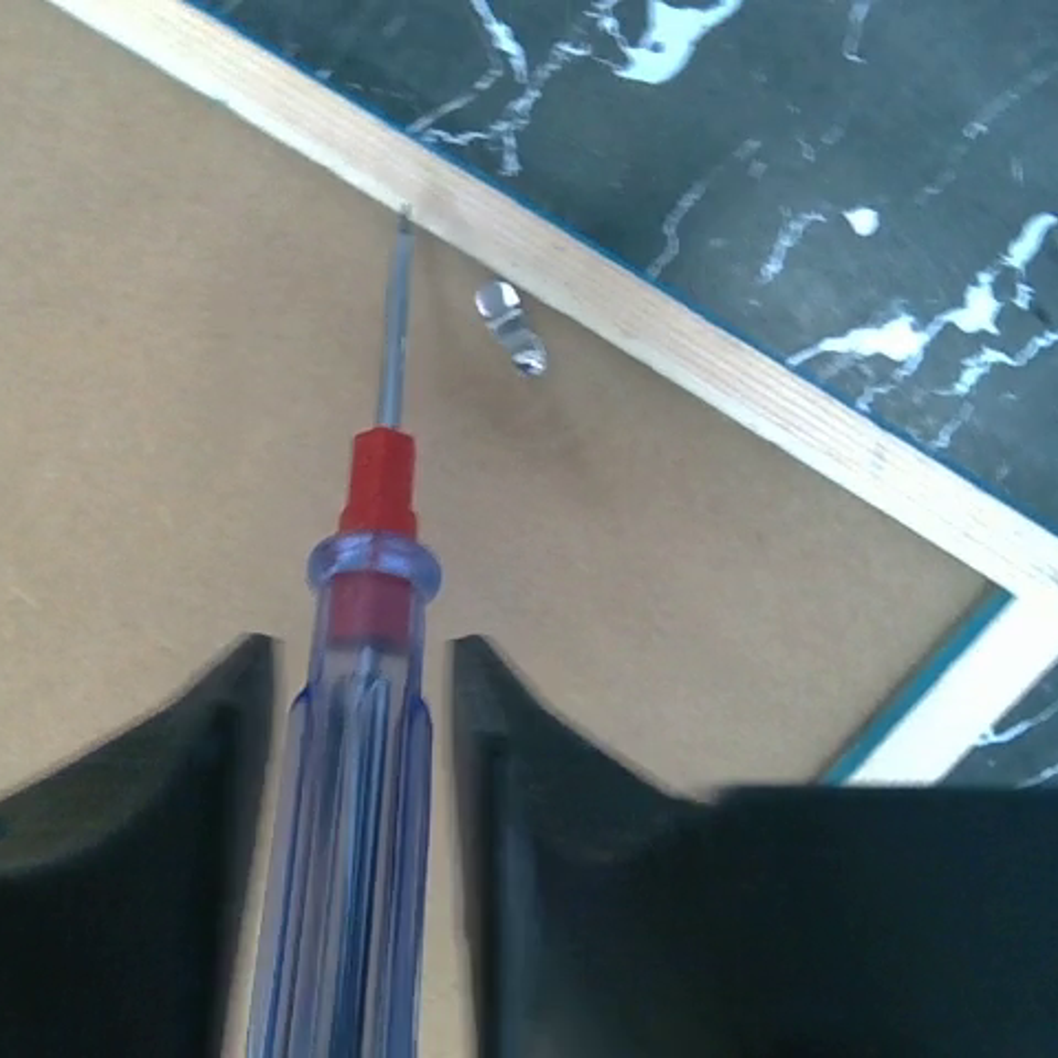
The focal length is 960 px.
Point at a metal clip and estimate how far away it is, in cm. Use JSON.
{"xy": [499, 303], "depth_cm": 20.9}
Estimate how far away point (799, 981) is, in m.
0.034
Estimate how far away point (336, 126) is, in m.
0.200
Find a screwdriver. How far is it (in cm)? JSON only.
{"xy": [344, 902], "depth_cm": 11.4}
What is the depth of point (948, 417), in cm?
20.8
